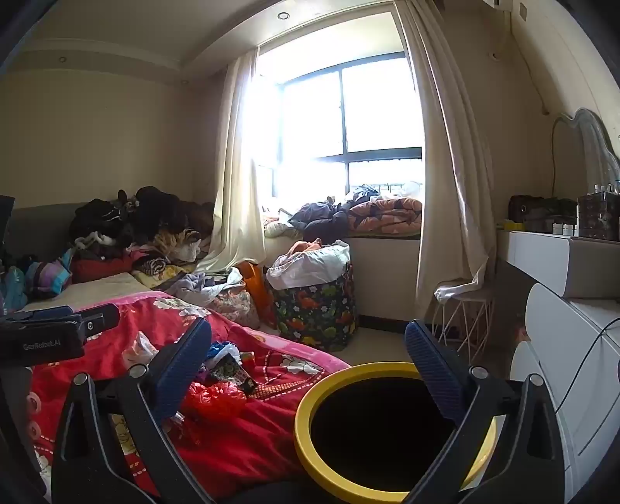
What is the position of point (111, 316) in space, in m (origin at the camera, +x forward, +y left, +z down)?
(0.130, 0.149, 0.047)

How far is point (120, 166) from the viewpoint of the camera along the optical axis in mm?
1790

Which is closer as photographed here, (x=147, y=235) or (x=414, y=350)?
(x=414, y=350)

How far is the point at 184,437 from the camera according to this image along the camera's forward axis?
19.9 centimetres

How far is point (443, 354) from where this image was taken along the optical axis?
0.267ft

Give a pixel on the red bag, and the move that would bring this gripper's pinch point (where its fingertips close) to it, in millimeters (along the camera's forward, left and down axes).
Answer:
[213, 399], offset (107, 117, 140)

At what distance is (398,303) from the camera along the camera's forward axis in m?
1.478

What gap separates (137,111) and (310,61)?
6.858 ft

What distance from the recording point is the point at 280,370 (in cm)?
38.8

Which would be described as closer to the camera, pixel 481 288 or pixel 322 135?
pixel 481 288

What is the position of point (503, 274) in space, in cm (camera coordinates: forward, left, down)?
(102.1, -111.9, 11.1)

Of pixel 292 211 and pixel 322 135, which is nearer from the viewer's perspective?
pixel 292 211

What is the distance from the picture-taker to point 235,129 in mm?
1814

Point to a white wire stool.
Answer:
(460, 330)

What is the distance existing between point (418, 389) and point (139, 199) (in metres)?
2.100

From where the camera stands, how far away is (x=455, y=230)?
110.5 cm

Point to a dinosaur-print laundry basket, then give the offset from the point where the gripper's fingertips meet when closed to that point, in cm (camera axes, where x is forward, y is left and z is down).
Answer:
(318,310), offset (115.5, -5.5, 26.5)

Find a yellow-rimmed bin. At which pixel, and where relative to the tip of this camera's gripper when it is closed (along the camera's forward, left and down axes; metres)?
[310, 411], offset (0.134, -0.002, 0.167)

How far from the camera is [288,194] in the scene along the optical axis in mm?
2699

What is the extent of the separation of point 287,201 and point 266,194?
0.404m

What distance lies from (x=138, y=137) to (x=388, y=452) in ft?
10.166

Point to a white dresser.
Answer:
(561, 330)
